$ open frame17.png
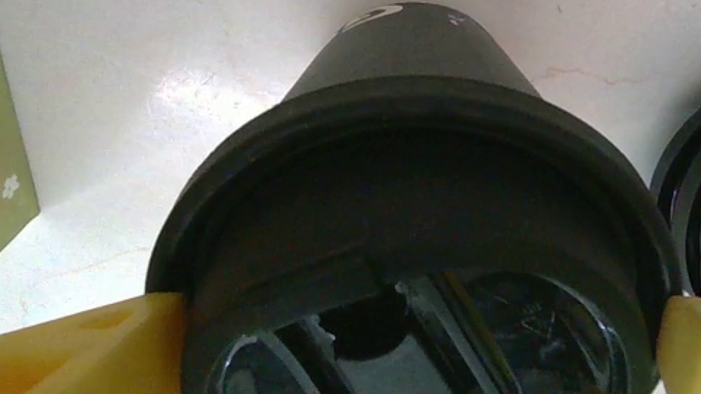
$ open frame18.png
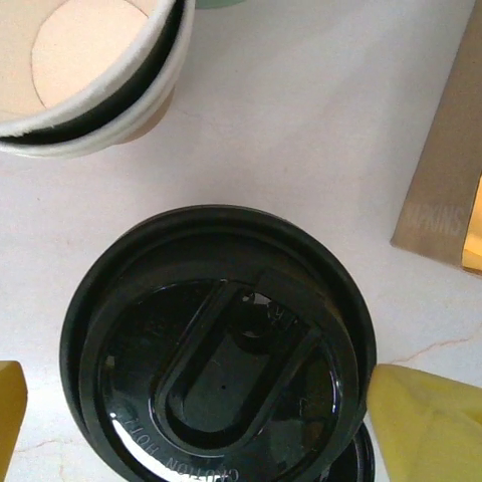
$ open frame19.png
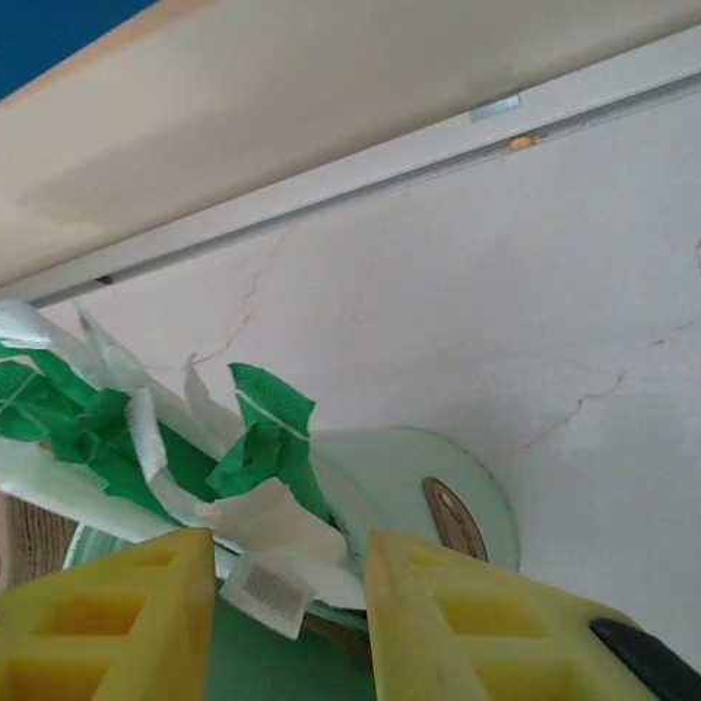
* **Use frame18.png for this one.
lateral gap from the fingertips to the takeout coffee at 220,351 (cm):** right: 0.5
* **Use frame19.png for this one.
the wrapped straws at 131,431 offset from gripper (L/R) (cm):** left: 2.4
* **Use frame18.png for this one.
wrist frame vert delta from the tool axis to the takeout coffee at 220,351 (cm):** up: 0.7
